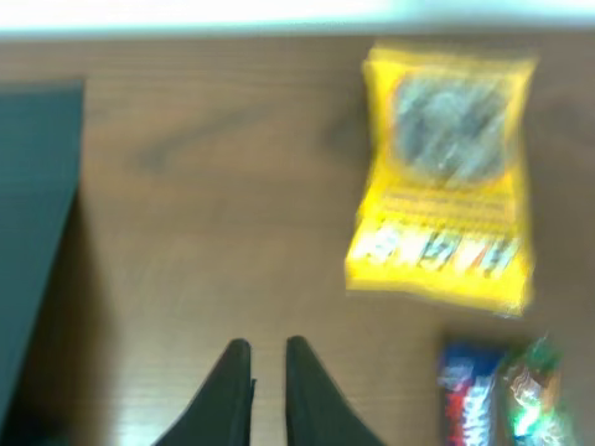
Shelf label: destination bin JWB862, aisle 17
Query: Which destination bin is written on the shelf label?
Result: The destination bin on the label is JWB862.
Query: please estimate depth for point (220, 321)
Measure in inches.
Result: It's 10.5 inches away.
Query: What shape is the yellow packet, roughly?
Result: Roughly rectangular
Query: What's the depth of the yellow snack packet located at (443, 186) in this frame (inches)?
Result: About 10.3 inches from the camera.
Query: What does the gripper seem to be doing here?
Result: It appears to be positioned over a table with small packets, possibly to pick one up.
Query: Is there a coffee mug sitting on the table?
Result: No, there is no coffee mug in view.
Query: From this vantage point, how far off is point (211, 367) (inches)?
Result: Somewhere near 10.3 inches.
